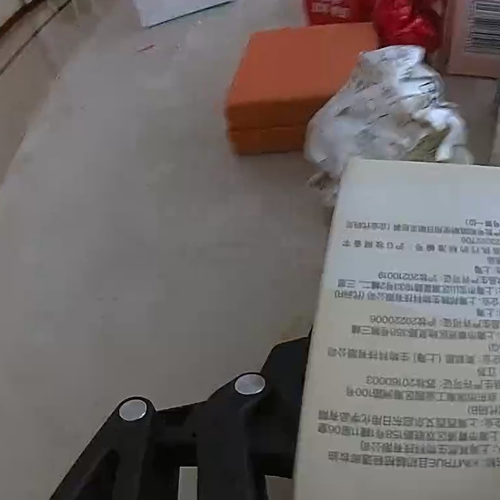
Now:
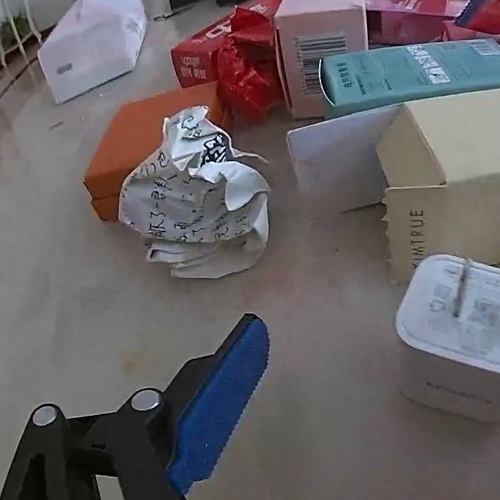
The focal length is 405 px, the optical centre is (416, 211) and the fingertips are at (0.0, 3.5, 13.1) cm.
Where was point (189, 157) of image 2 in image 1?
[413, 98]
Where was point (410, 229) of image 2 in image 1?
out of view
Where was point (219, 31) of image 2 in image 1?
out of view
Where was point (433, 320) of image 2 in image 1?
out of view
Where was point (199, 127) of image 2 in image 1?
[413, 68]
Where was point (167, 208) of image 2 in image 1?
[372, 150]
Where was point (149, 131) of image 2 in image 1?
[304, 63]
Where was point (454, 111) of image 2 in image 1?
out of view
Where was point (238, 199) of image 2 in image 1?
[448, 149]
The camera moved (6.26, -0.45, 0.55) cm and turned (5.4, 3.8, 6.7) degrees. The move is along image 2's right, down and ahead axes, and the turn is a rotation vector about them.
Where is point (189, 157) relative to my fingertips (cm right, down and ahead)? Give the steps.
In image 1: (413, 98)
Lens distortion: too large to triangulate
Depth ≈ 11.9 cm
Right of the camera ≈ -7.6 cm
Down from the camera ≈ -1.8 cm
Offset = (right, down, depth) - fingertips = (-7.6, -1.8, 11.9) - (0.0, 3.5, 13.1) = (-7.6, -5.3, -1.2) cm
Between the fingers? no
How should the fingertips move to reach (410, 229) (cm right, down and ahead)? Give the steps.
In image 1: out of view, so can't triangulate
Depth ≈ 12.5 cm
Right of the camera = (x - centre x) · depth / focal length = (410 - 416) · 12.5 / 405 = -0.2 cm
Down from the camera = (y - centre y) · depth / focal length = (229 - 211) · 12.5 / 405 = 0.6 cm
Offset = (right, down, depth) - fingertips = (-0.2, 0.6, 12.5) - (0.0, 3.5, 13.1) = (-0.2, -2.9, -0.6) cm
Between the fingers? no
